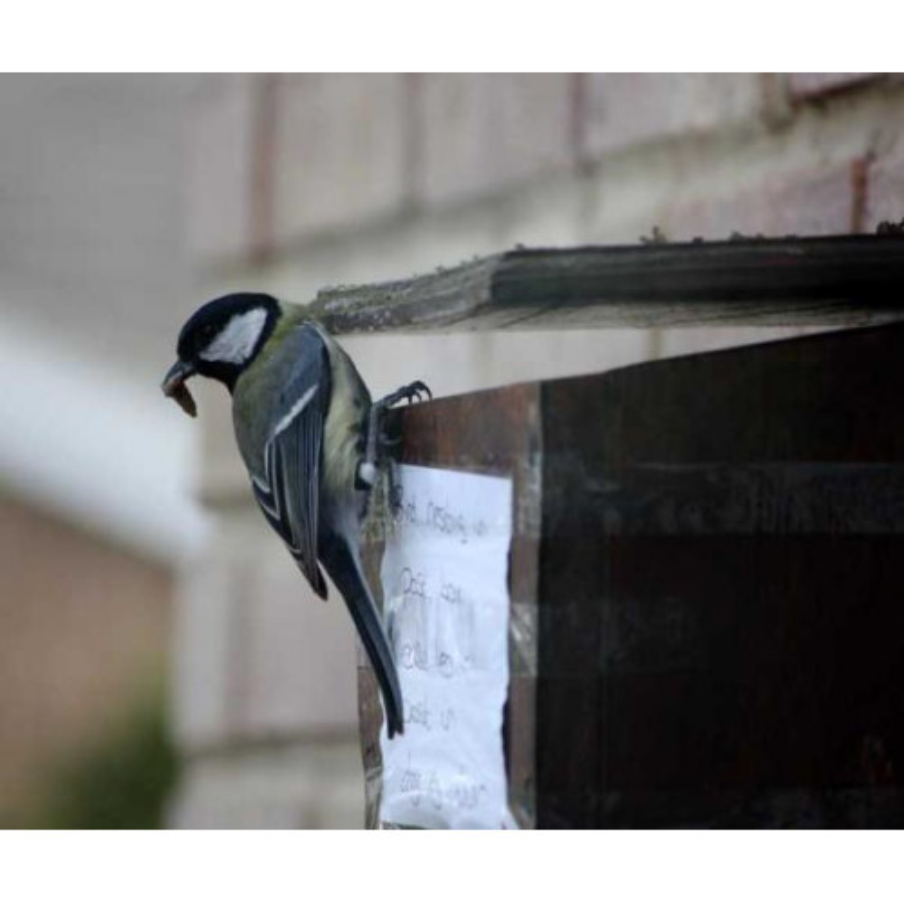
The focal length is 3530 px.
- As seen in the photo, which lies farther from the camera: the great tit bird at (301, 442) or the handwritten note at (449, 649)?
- the great tit bird
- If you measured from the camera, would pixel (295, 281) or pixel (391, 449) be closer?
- pixel (391, 449)
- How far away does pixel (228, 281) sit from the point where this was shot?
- approximately 1341 millimeters
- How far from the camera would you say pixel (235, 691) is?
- approximately 1344 millimeters
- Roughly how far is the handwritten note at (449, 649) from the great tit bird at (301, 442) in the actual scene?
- approximately 159 millimeters
